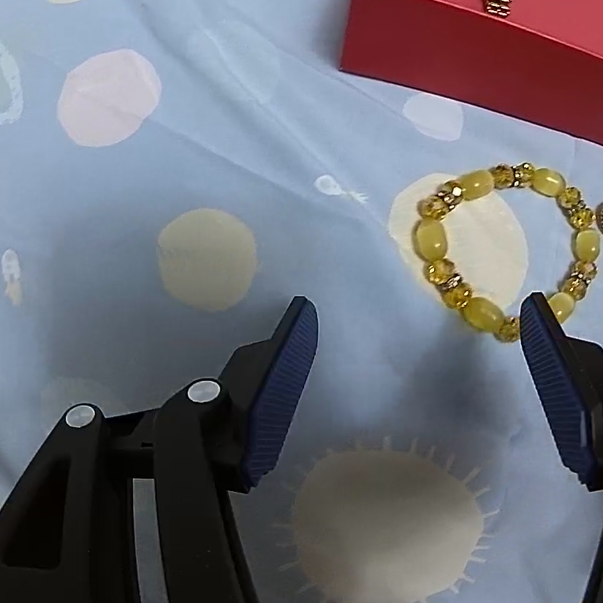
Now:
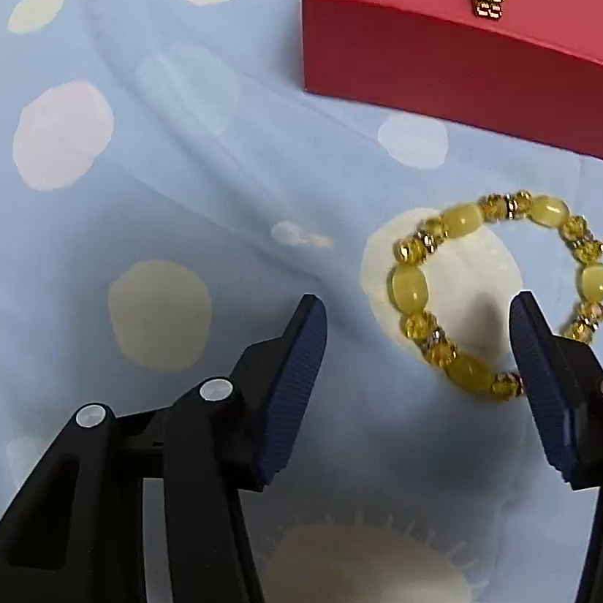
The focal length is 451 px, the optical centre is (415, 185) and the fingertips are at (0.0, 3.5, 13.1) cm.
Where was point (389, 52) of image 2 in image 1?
[421, 38]
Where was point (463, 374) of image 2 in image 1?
[476, 315]
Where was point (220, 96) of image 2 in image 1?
[264, 68]
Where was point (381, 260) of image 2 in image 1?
[407, 215]
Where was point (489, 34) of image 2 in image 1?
[506, 27]
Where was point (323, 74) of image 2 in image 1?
[358, 55]
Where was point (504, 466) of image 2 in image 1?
[514, 401]
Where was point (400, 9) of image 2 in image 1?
[434, 0]
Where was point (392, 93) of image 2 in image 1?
[416, 75]
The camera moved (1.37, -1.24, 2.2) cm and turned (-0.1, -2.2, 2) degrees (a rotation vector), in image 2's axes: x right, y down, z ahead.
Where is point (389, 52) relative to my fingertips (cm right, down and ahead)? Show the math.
In image 1: (421, 38)
Lens distortion: small
With the camera's turn undone = (421, 38) rotated by (0.1, 2.2, -2) degrees = (433, 37)
Shift in x = 433 − 389 = 44 px
Pixels from centre = 433 − 415 = 18 px
Depth = (focal length × move right − pixels from centre × move ahead) ÷ shift = (451 × 1.37 − 18 × 2.2) ÷ 44 = (617.87 − 39.6) ÷ 44 = 578.27 ÷ 44 = 13.1 cm
Right of the camera = (x − centre x) × depth ÷ focal length = (389 − 415) × 13.1 ÷ 451 = -0.8 cm
Down from the camera = (y − centre y) × depth ÷ focal length = (52 − 185) × 13.1 ÷ 451 = -3.9 cm
Offset = (right, down, depth) − fingertips = (-0.8, -3.9, 13.1) − (0.0, 3.5, 13.1) = (-0.8, -7.4, 0.0) cm
Between the fingers? no
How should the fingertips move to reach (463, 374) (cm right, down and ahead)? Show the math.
In image 1: (476, 315)
Lens distortion: too large to triangulate
Depth ≈ 12.2 cm
Right of the camera ≈ 1.4 cm
Down from the camera ≈ 5.5 cm
Offset = (right, down, depth) − fingertips = (1.4, 5.5, 12.2) − (0.0, 3.5, 13.1) = (1.4, 2.0, -0.9) cm
Between the fingers? maybe
